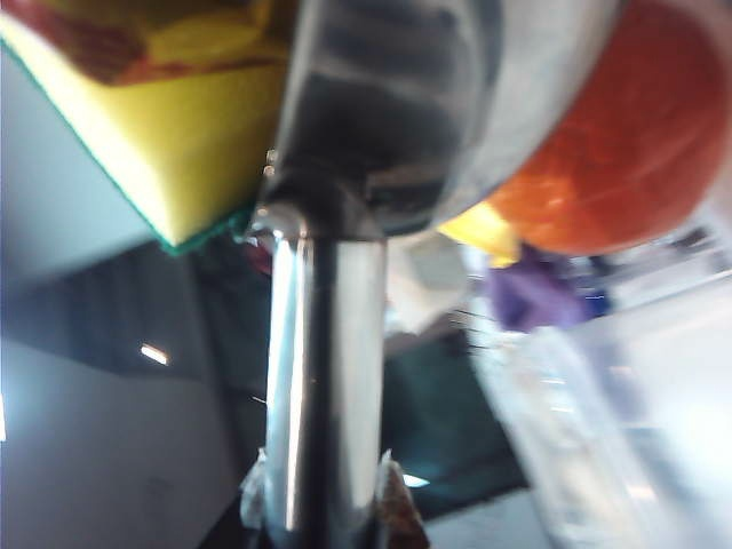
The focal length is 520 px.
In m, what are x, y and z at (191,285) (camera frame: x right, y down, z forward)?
(-1.144, 0.079, 3.293)

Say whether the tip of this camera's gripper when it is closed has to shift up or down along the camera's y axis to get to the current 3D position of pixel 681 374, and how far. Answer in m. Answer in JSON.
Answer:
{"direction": "down", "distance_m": 0.025}

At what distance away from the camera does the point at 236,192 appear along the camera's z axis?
2.91 inches

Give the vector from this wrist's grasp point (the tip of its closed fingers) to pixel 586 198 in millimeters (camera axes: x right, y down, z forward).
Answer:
(62, -56, 34)

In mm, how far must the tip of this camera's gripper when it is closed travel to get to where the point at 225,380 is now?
3527

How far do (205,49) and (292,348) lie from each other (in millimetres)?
41

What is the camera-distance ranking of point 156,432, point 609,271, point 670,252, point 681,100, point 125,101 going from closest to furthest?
point 125,101
point 681,100
point 670,252
point 609,271
point 156,432

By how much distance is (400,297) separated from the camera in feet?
0.98

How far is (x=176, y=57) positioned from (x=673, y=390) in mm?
368

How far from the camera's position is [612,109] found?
0.399ft

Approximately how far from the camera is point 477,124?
7.3 cm

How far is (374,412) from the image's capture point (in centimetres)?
8.1

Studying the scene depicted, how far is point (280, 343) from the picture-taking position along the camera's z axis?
79 mm

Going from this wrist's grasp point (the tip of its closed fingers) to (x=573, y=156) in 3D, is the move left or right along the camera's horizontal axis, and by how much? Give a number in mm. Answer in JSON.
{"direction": "right", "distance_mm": 58}

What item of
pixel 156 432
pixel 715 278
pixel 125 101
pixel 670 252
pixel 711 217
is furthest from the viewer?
pixel 156 432

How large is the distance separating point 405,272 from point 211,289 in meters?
3.27

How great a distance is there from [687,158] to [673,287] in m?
0.19

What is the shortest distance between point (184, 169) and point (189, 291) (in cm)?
340.4

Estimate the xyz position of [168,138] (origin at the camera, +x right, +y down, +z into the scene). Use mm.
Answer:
(-26, -17, 67)

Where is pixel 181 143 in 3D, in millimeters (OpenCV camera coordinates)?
(-25, -17, 68)

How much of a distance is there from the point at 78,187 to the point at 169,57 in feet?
9.30

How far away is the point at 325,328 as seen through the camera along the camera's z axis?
0.249 ft

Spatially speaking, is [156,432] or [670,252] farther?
[156,432]

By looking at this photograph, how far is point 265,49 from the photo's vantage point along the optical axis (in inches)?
2.53

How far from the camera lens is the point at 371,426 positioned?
80mm

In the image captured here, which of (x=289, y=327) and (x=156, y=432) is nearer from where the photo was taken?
(x=289, y=327)
